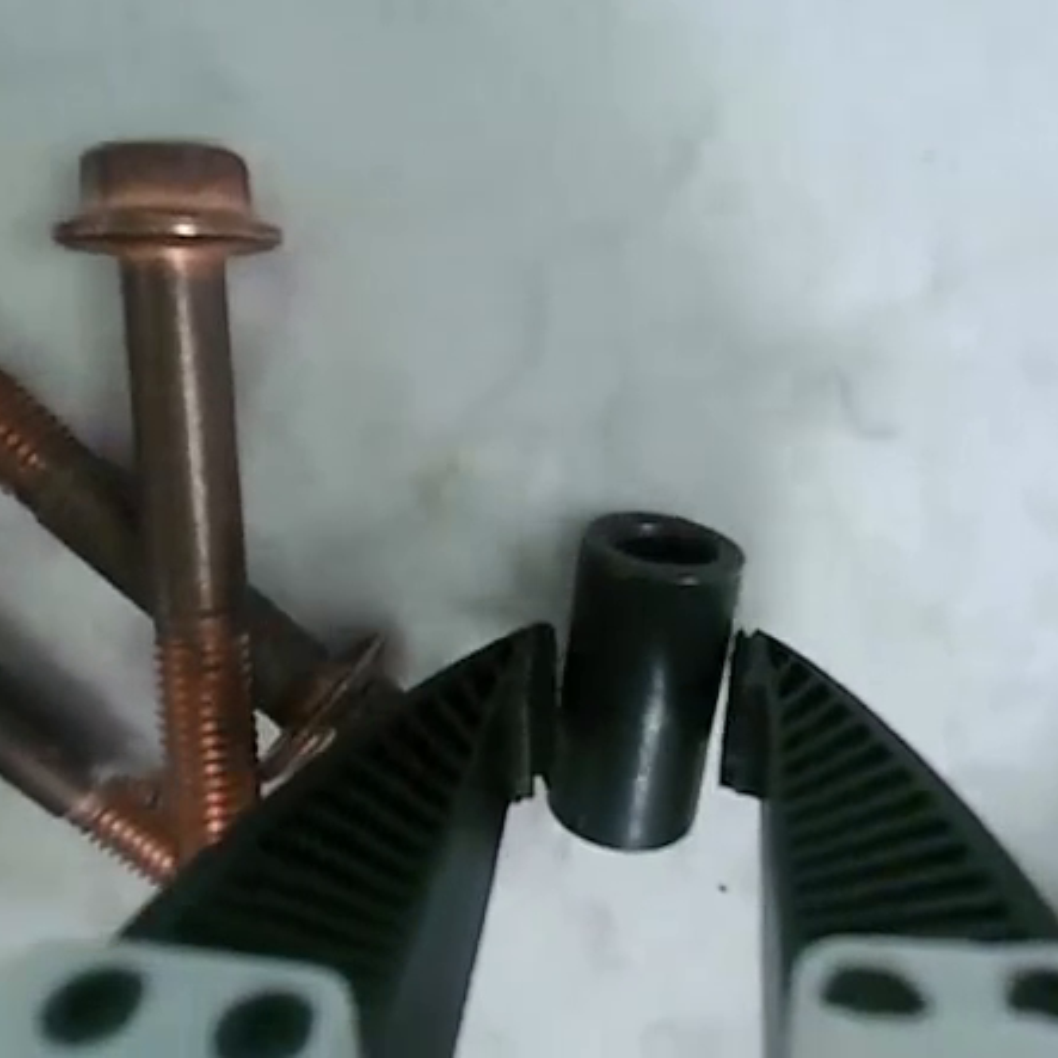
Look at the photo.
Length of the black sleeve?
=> 4.0 cm
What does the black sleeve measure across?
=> 1.8 cm
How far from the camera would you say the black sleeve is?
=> 11.9 cm
